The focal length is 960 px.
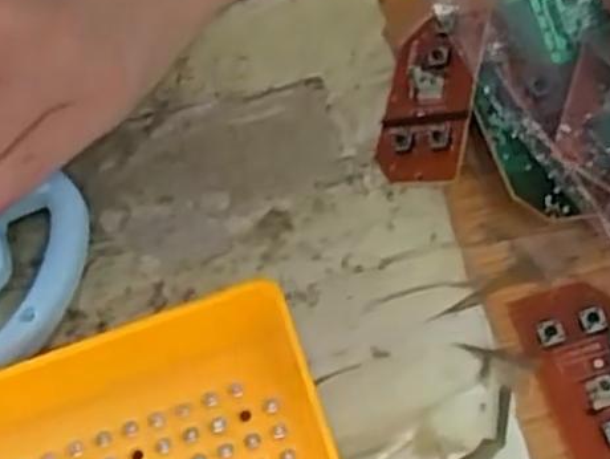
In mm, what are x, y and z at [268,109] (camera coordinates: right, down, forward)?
(-12, -38, 304)

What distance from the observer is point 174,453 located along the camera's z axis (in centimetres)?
24.3

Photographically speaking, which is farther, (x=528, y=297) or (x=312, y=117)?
(x=312, y=117)

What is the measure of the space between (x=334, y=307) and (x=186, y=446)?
0.055 meters

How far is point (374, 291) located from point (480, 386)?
0.130 ft

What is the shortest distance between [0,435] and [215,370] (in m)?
0.057

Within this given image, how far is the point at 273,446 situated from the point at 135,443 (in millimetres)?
35

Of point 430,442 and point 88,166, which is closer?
point 430,442

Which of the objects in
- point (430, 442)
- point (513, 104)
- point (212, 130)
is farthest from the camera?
point (212, 130)

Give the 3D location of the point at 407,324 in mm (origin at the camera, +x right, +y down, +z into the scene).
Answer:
(28, 26, 262)

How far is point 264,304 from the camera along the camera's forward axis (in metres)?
0.233

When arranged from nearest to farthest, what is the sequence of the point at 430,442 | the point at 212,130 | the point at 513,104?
1. the point at 430,442
2. the point at 513,104
3. the point at 212,130

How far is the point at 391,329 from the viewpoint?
10.33 inches

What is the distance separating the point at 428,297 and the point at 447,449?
42 mm

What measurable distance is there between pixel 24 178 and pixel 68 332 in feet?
0.149

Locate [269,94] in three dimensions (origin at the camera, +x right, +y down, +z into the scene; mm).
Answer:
(-11, -43, 306)

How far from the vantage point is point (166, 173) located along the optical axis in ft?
0.977

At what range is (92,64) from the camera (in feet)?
0.881

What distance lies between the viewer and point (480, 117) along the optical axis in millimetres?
278

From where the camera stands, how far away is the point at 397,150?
28.4cm

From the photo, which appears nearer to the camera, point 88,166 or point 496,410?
point 496,410

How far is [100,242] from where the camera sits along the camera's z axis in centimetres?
28.9

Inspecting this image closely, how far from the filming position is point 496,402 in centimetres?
24.9
